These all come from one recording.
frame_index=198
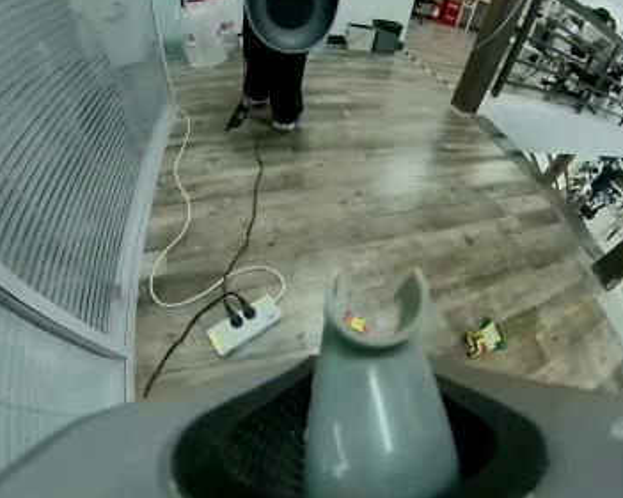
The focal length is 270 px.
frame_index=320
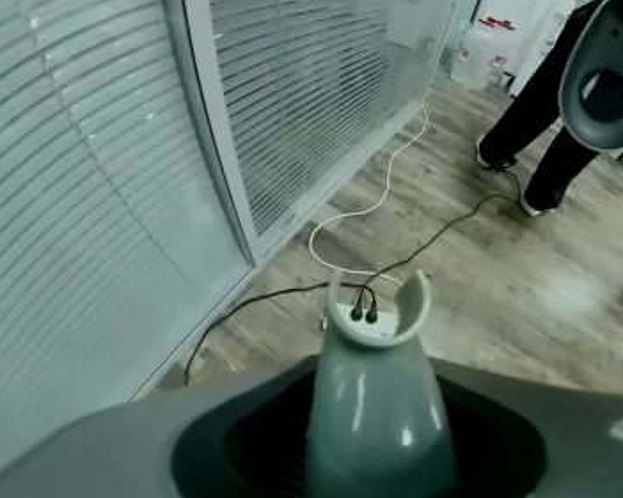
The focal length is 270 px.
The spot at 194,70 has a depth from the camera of 32.2 centimetres.
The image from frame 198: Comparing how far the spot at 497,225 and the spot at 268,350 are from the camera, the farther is the spot at 497,225.
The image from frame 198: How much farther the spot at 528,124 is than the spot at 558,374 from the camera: 115.7 centimetres.
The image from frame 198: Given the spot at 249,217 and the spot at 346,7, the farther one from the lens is the spot at 346,7.
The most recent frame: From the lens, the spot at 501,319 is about 78.9 centimetres away.
